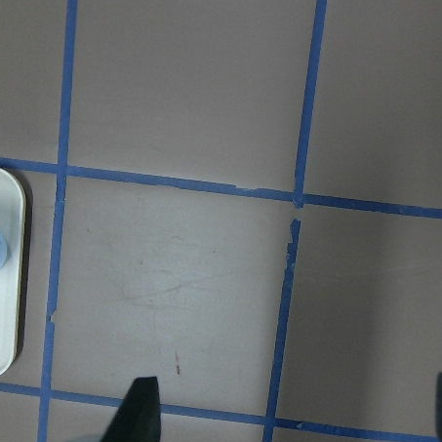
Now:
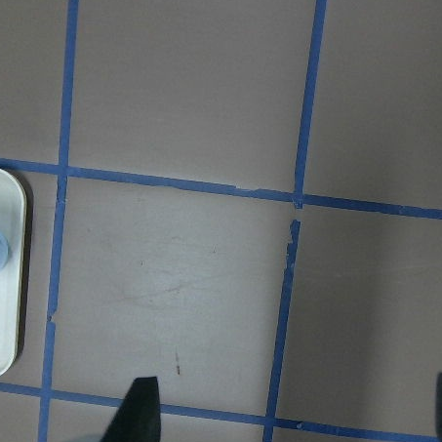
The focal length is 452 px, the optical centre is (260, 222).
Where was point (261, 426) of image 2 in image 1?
[261, 426]
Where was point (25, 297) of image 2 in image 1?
[25, 296]
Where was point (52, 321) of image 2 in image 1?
[51, 321]
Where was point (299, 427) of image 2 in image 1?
[299, 427]
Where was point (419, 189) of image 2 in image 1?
[419, 189]
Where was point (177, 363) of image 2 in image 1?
[176, 363]
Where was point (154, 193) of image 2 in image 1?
[154, 193]
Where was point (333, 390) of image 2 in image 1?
[333, 390]
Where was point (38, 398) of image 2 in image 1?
[38, 398]
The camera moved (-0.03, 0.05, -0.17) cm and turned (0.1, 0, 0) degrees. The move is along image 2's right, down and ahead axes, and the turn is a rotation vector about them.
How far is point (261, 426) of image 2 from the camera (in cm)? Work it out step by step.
Same point in image 1: (261, 426)
Lens distortion: small
With the camera's turn undone = (261, 426) rotated by (-0.1, 0, 0) degrees = (261, 427)
Shift in y = 427 - 426 = 1 px, too small to triangulate
Depth by eye ~ 48.5 cm
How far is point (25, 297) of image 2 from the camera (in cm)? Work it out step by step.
Same point in image 1: (25, 296)
Lens distortion: small
With the camera's turn undone = (25, 296) rotated by (-0.1, 0, 0) degrees = (25, 297)
Shift in x = 25 - 25 = 0 px, too small to triangulate
Depth by eye ~ 47.7 cm
